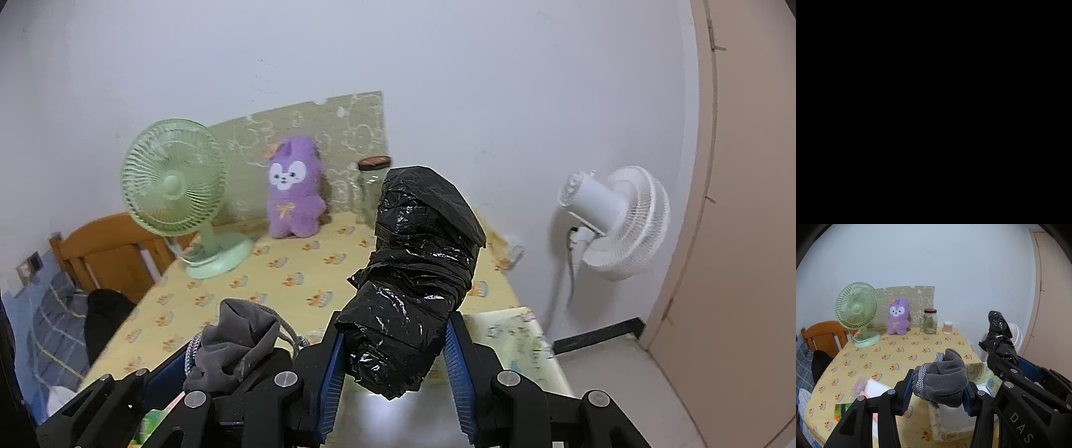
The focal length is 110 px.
Question: What's the range from the camera to the spot at pixel [914, 432]?
Answer: 0.176 m.

Question: I want to know how far the small cup at [948, 327] is from the green desk fan at [856, 310].
Answer: 0.491 m.

Question: Work out how far the purple plush toy at [898, 317] is from the camera's viewpoint.
Answer: 0.560 m.

Question: I want to know how far the yellow tablecloth at [899, 354] is from the camera.
Answer: 0.431 m.

Question: The spot at pixel [918, 387] to the yellow tablecloth at [899, 354], how far?
Answer: 0.369 m.

